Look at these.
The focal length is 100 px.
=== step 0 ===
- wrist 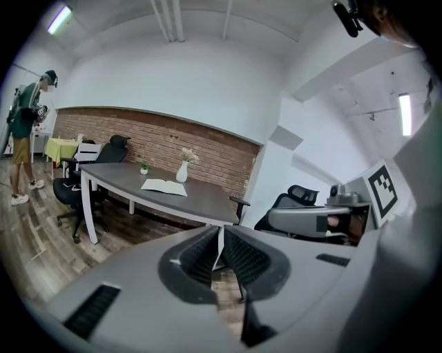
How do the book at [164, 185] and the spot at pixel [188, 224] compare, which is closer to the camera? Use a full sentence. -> Of the book at [164, 185] and the spot at pixel [188, 224], the lower depth value goes to the book at [164, 185].
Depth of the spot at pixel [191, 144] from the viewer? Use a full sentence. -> The spot at pixel [191, 144] appears at a camera distance of 1.26 m.
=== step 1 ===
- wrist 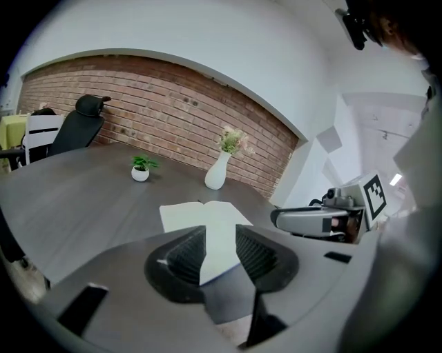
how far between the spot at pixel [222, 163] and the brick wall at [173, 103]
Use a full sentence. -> Taking depth into account, the spot at pixel [222, 163] and the brick wall at [173, 103] are 0.58 m apart.
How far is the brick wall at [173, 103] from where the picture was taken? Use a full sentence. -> The camera depth at the brick wall at [173, 103] is 0.62 m.
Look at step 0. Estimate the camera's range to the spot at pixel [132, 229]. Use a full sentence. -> The distance between the lens and the spot at pixel [132, 229] is 0.97 m.
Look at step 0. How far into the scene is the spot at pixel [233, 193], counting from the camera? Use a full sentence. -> The camera is separated from the spot at pixel [233, 193] by 1.39 m.
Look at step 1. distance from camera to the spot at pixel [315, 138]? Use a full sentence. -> From the look of it, the spot at pixel [315, 138] is 0.80 m from the camera.
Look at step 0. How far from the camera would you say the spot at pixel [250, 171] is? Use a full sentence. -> Seen from the camera, the spot at pixel [250, 171] lies at a depth of 1.39 m.
